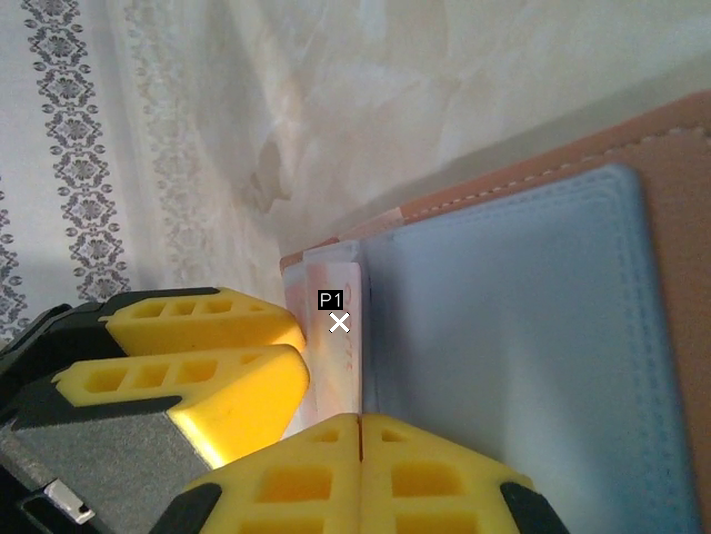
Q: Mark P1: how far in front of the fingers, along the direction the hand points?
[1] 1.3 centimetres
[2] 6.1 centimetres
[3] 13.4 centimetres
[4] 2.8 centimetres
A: [4] 2.8 centimetres
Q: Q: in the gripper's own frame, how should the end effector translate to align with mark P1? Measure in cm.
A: left 0.5 centimetres, up 1.1 centimetres
